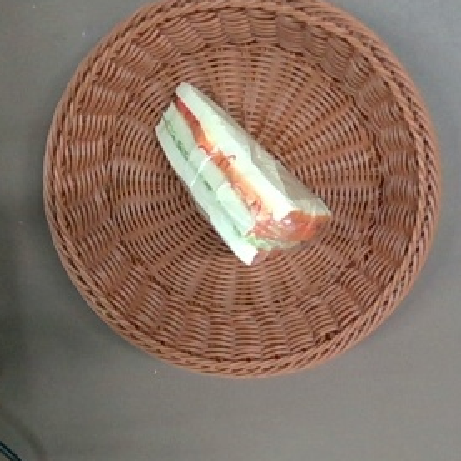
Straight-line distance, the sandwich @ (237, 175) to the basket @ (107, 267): 0.15 m.
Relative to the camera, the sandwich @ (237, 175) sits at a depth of 0.43 m.
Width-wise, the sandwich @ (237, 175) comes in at 0.06 m.
